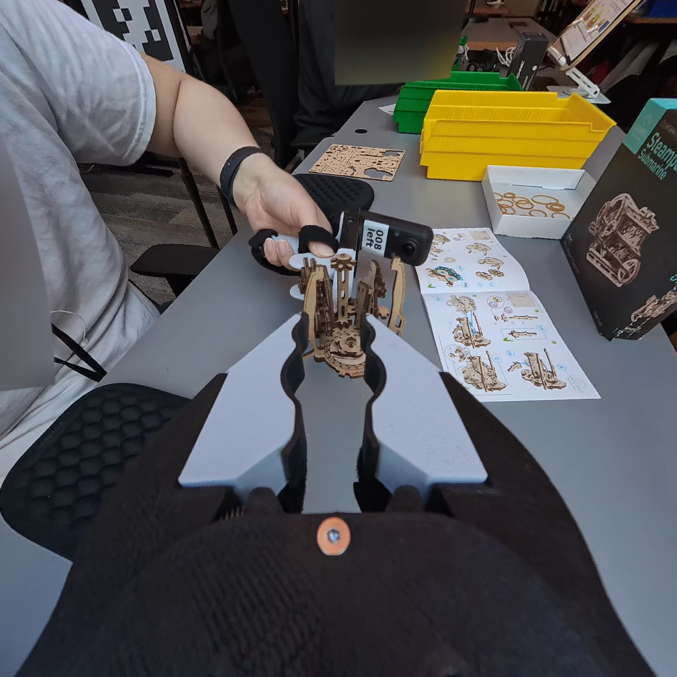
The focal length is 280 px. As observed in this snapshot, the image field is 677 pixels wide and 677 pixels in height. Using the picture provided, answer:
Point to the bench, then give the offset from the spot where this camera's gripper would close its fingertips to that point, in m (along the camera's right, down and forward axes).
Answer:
(219, 322), offset (-0.143, -0.006, 0.194)

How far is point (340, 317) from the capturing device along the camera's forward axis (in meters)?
0.203

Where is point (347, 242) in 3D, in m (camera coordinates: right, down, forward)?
(0.008, -0.085, 0.253)

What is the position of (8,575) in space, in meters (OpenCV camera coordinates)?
(-0.232, 0.167, 0.200)

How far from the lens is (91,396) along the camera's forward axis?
0.265 m

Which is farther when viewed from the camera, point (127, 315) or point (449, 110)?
point (449, 110)

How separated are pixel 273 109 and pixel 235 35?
165.4 cm

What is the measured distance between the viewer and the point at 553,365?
11.69 inches

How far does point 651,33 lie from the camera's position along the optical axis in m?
2.707

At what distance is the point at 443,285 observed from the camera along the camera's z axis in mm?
373

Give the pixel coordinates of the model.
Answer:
[339,322]

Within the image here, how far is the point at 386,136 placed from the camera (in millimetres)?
757

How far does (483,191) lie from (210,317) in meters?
0.530

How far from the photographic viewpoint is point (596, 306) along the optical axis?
332 millimetres

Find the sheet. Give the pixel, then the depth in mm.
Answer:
(487, 311), 343 mm

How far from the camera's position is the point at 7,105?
0.256m

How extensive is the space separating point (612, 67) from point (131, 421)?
5.139 metres

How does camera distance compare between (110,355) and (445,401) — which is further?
(110,355)

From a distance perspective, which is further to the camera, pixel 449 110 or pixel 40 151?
pixel 449 110

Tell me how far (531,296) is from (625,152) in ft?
0.592
